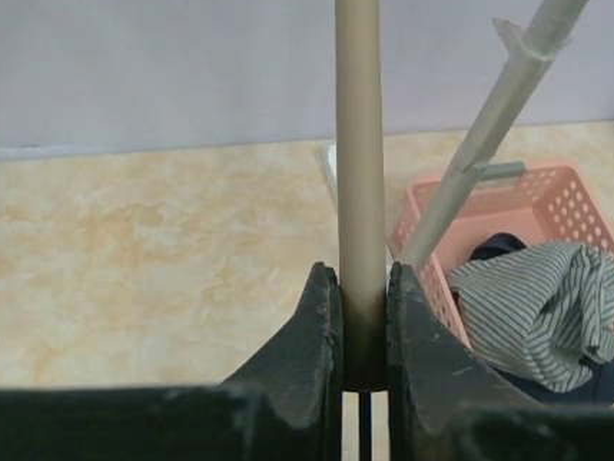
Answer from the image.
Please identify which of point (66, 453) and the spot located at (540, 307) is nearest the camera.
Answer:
Point (66, 453), I think.
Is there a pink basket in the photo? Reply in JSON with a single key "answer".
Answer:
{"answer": "yes"}
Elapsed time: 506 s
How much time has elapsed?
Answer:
The elapsed time is 506 seconds.
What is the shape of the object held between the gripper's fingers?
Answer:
A long, straight cylinder
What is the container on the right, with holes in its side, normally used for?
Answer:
Holding or storing items
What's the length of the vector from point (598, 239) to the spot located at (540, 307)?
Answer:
I get 0.165m.
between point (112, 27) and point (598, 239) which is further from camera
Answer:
My answer is point (598, 239).
